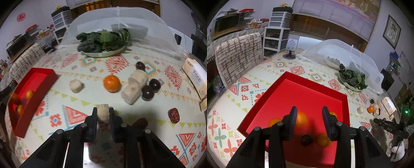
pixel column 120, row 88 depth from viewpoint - 16.4 cm
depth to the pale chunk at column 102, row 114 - 10.5 cm
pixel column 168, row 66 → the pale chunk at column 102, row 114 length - 25.2 cm
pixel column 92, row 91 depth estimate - 17.1 cm
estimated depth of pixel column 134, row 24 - 28.9 cm
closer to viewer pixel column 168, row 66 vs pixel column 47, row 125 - pixel column 47, row 125
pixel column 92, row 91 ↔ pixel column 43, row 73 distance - 23.0 cm
